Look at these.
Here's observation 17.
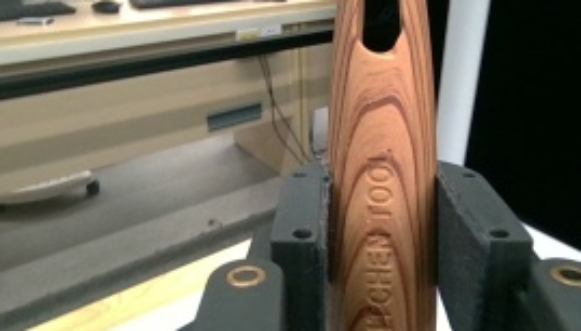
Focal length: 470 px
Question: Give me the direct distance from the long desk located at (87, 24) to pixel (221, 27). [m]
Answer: 0.38

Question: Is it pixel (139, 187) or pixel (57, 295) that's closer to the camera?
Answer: pixel (57, 295)

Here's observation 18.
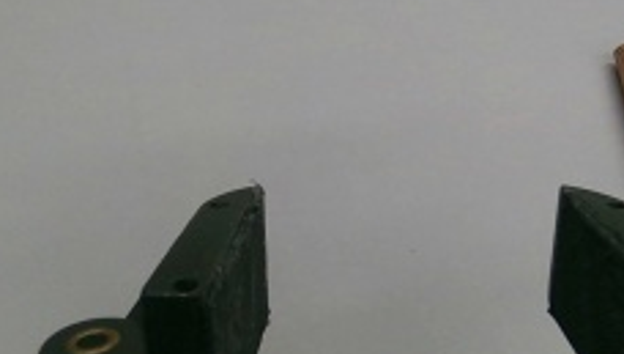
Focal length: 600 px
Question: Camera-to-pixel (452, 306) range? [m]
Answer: 0.16

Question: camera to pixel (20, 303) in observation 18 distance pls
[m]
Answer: 0.16

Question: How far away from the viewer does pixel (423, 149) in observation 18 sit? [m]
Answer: 0.20

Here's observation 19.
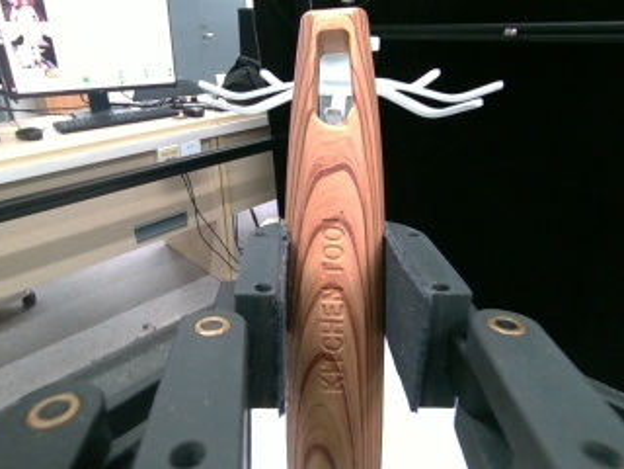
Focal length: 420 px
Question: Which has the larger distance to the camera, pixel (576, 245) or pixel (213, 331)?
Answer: pixel (576, 245)

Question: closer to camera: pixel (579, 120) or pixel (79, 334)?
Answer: pixel (579, 120)

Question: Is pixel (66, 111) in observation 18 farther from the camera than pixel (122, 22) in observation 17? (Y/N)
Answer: N

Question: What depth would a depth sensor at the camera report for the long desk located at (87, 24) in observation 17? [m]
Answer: 1.37

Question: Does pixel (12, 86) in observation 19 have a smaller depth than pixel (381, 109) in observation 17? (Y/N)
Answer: N

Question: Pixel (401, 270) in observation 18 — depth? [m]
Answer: 0.17

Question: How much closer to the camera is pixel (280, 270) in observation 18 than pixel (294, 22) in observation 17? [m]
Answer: 1.46

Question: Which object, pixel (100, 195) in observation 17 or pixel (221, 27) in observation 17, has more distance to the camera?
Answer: pixel (100, 195) in observation 17

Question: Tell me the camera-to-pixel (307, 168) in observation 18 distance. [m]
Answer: 0.19

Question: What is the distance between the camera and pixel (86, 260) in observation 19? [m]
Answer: 1.42

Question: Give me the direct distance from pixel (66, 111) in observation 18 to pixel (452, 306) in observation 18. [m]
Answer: 0.14

